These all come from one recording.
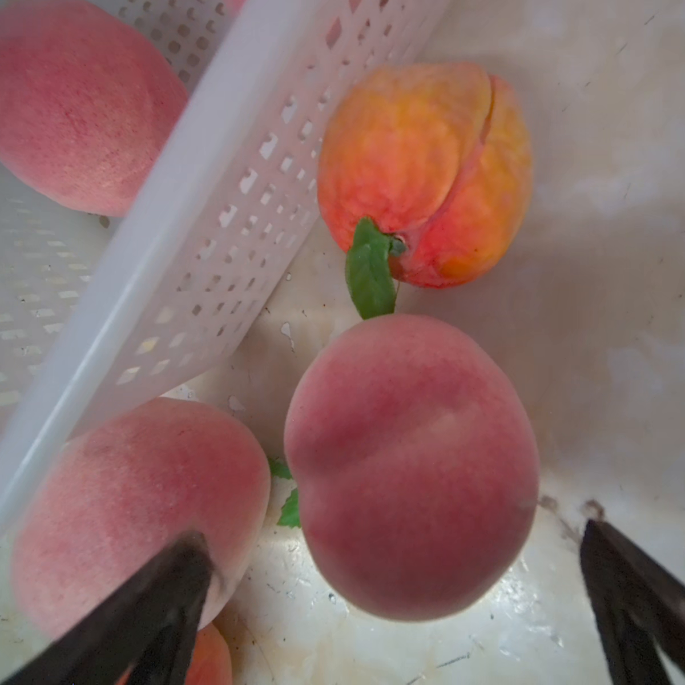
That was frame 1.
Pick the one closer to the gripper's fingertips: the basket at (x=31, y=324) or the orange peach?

The orange peach

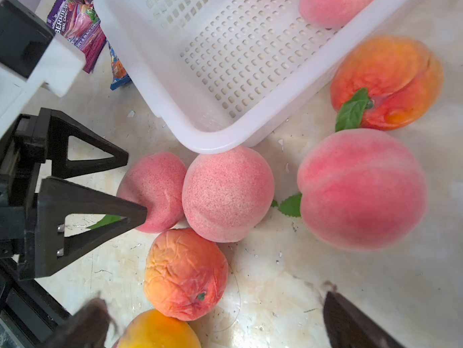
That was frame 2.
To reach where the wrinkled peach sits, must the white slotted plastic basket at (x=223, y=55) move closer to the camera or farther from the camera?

Closer

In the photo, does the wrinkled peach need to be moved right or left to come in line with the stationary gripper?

Right

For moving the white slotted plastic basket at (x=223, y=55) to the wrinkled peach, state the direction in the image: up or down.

Down

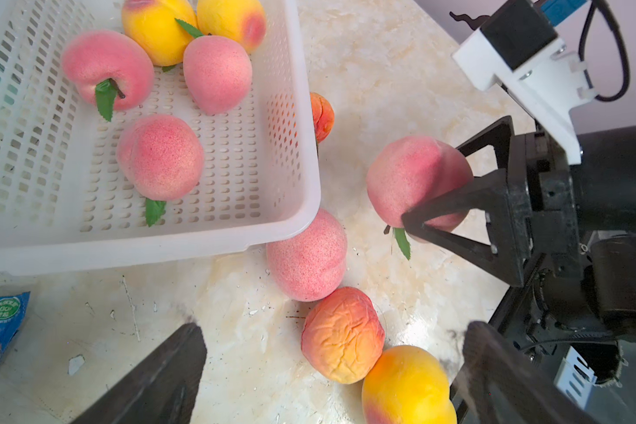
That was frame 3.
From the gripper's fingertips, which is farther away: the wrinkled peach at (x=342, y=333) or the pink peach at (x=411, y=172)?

The wrinkled peach

